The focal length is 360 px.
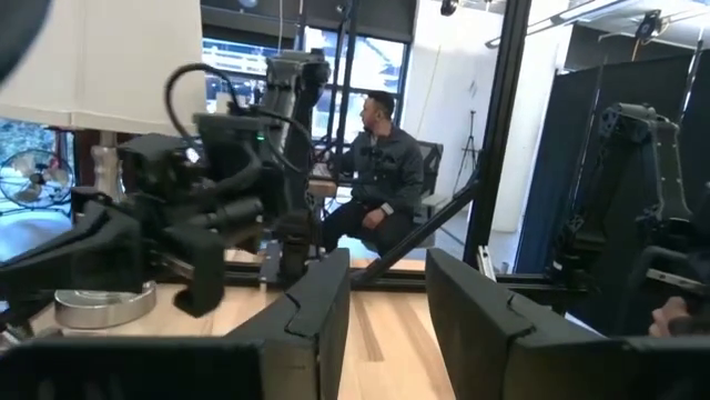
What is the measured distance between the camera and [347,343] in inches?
21.05

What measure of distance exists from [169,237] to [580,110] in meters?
2.849

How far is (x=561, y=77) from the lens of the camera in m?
2.684

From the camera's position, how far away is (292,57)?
523 mm

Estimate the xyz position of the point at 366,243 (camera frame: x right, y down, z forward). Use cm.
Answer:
(6.1, 26.4, 236.1)

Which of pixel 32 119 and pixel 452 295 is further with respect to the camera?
pixel 32 119

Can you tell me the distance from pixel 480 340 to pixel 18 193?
466.7 cm

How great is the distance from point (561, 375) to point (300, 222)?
2.046 feet

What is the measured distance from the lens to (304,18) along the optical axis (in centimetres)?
388.6

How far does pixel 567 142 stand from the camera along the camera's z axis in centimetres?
255.6

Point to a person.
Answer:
(383, 167)

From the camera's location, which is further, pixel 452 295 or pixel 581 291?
pixel 581 291

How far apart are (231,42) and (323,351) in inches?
171.31

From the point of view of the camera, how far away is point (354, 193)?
2399 millimetres

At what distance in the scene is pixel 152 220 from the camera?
26.8cm

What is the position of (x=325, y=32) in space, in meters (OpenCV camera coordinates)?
(-0.347, -1.866, 3.919)

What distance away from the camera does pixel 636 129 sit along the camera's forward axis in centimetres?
63.9

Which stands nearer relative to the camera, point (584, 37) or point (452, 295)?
point (452, 295)
